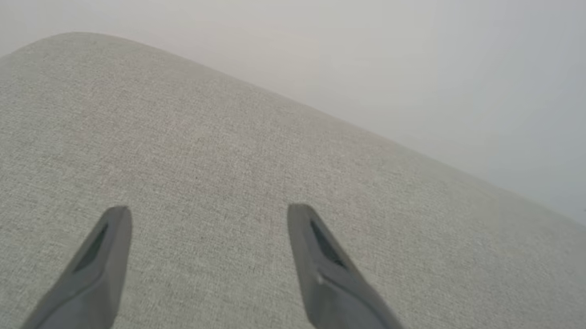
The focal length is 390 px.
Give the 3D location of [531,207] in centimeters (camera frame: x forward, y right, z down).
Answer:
(46.1, 24.4, 4.4)

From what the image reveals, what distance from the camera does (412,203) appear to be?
0.365m

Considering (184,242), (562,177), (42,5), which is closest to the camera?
(184,242)

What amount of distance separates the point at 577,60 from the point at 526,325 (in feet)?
1.647

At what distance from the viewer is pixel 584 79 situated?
0.664 m

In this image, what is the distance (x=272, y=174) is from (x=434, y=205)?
154mm

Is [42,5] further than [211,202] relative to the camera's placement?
Yes

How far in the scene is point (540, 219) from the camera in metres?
0.443

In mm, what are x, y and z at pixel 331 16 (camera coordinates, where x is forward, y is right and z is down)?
(612, 56, -224)

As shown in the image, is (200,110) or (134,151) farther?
(200,110)

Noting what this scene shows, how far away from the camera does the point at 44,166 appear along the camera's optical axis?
0.232 m

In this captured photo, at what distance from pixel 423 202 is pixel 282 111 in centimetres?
15.7

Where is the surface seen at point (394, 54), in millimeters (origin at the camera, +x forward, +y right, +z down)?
(644, 153, -170)

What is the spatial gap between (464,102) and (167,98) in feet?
1.679

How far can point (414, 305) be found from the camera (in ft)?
0.886

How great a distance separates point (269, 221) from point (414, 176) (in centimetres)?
18.9

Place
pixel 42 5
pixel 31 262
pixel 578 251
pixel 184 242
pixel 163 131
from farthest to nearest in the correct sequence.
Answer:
1. pixel 42 5
2. pixel 578 251
3. pixel 163 131
4. pixel 184 242
5. pixel 31 262

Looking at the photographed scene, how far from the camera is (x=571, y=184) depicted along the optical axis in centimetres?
77.8

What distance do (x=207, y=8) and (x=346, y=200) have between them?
42.7 cm

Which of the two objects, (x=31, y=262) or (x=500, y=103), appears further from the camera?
(x=500, y=103)

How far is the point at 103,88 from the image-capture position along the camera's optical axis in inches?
12.88

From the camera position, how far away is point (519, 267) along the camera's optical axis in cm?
35.3

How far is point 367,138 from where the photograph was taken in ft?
1.443
